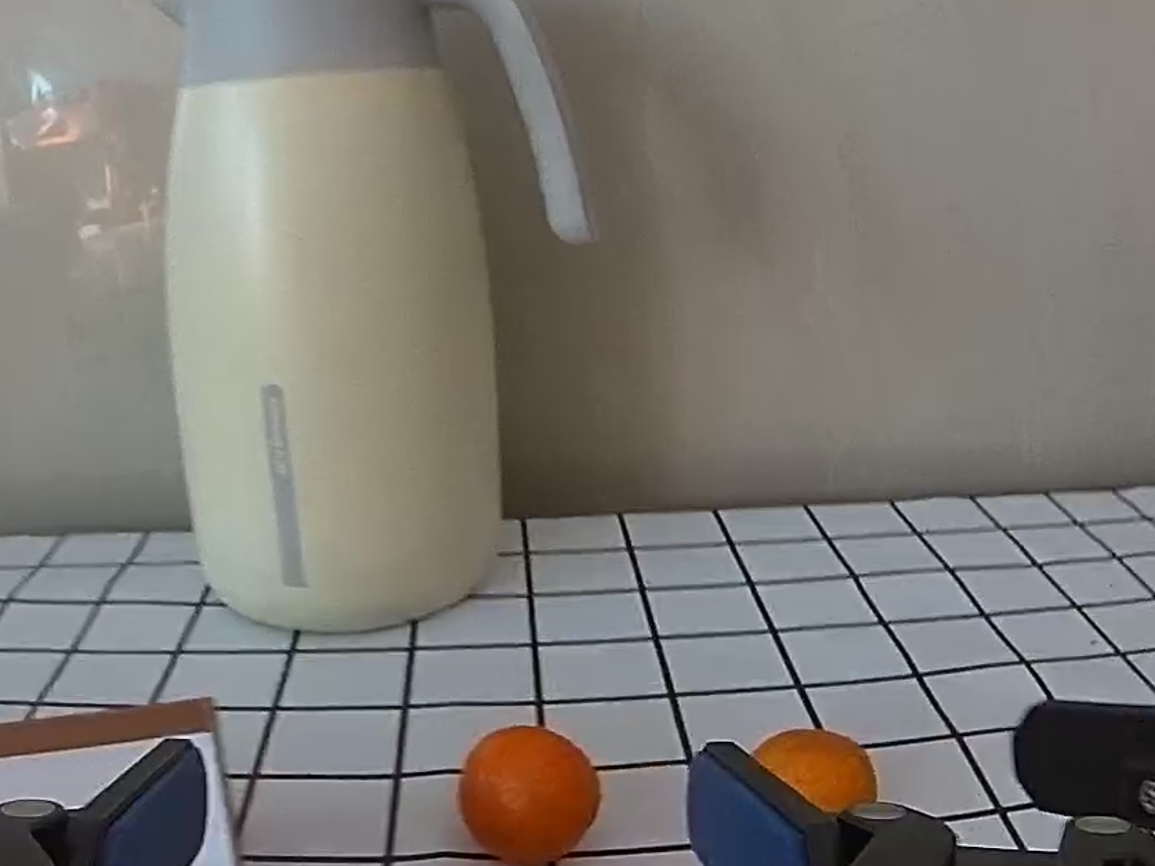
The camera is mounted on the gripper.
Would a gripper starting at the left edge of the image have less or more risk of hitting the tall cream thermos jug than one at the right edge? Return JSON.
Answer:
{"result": "more"}
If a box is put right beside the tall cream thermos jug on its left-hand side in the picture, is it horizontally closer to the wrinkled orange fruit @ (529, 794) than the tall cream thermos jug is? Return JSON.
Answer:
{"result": "no"}
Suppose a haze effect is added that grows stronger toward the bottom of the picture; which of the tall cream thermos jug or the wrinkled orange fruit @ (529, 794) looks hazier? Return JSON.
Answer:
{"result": "the wrinkled orange fruit"}
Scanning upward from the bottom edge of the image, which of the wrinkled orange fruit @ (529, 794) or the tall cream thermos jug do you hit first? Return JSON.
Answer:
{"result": "the wrinkled orange fruit"}
